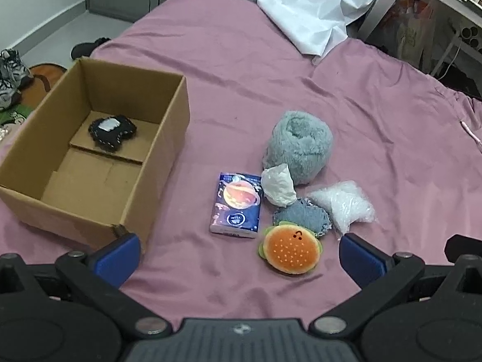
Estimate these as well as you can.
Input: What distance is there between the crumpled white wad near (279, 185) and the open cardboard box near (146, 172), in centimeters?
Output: 14.0 centimeters
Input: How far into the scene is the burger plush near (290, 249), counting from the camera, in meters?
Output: 0.282 meters
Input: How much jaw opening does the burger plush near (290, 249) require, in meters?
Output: 0.059 meters
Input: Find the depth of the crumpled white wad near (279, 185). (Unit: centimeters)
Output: 32.1 centimeters
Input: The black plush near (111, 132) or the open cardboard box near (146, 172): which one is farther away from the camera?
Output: the black plush
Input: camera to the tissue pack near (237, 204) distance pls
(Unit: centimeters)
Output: 32.8 centimeters
